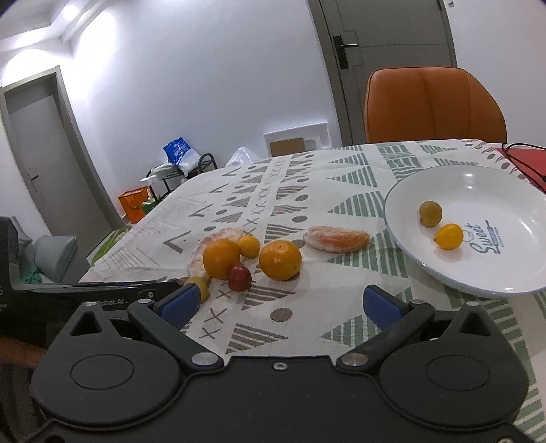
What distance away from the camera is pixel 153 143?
1987 millimetres

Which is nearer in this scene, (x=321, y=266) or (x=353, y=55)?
(x=321, y=266)

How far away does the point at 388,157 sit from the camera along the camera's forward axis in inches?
15.55

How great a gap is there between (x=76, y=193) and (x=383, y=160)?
9.159 feet

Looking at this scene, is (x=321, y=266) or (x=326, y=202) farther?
(x=326, y=202)

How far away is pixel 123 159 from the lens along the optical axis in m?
2.16

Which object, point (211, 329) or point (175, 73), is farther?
point (175, 73)

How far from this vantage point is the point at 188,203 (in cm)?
46.8

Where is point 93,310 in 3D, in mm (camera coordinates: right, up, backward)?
(-67, -31, -69)

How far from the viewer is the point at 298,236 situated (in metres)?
0.29

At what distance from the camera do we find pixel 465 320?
0.212 ft

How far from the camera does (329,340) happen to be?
16.9cm

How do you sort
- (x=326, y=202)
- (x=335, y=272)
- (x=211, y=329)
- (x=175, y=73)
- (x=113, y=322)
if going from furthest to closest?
(x=175, y=73) > (x=326, y=202) > (x=335, y=272) > (x=211, y=329) > (x=113, y=322)

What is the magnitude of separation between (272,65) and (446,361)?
1.78 m

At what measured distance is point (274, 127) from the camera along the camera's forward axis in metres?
1.71

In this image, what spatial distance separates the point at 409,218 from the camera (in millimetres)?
233

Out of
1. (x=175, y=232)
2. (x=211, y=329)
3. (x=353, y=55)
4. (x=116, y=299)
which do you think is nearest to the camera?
(x=116, y=299)

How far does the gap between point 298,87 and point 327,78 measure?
0.20 meters

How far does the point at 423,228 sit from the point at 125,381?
26.3cm

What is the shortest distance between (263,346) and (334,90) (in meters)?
1.64

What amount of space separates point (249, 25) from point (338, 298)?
5.889 ft

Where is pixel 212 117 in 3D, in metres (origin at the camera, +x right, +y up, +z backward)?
(-0.513, 0.814, -1.758)

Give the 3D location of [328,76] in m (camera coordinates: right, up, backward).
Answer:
(0.306, 0.952, -1.418)
